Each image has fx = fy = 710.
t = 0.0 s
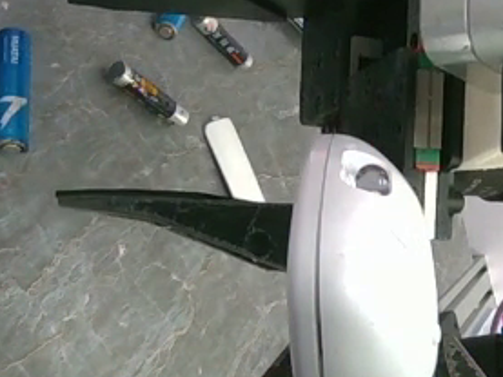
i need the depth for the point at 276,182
42.1 cm
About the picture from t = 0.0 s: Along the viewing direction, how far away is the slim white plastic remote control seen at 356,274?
8.7 cm
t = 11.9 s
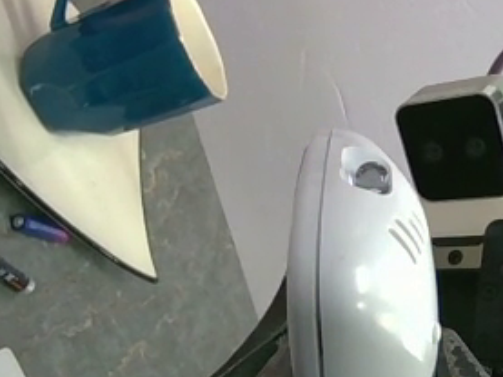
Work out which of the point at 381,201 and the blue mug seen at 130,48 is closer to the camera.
the point at 381,201
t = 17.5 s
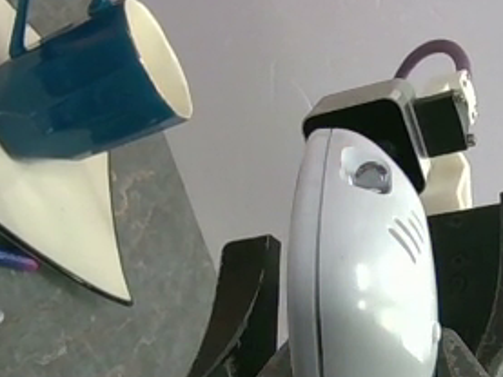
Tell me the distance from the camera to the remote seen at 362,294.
8.5 cm
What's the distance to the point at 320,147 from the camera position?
10.3 cm
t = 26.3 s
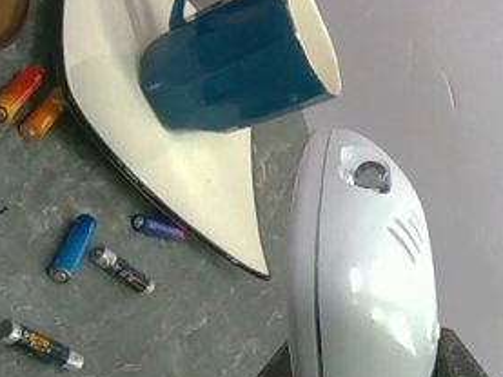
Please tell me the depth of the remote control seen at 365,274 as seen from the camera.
8.9 cm
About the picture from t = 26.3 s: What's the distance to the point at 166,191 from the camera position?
45.3 cm
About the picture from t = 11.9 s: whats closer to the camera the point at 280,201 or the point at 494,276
the point at 494,276
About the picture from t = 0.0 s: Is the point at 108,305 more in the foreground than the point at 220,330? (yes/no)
yes
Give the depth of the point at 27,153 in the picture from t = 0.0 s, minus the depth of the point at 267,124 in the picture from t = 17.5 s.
-59.6 cm
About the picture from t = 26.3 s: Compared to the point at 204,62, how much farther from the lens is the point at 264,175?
19.9 cm
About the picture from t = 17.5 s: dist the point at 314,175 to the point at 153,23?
43.0 cm
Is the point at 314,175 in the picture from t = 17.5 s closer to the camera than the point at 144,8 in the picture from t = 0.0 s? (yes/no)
yes
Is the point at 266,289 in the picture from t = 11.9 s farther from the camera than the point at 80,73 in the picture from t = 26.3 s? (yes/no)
yes
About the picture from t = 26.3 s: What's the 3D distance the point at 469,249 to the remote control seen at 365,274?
73.5 cm
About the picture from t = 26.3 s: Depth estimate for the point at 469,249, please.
78.4 cm
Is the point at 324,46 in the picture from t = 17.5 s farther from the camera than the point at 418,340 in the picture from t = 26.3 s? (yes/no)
yes
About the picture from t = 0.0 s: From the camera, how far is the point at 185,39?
37.3 cm
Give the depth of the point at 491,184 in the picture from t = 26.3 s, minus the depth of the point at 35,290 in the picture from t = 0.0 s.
52.4 cm
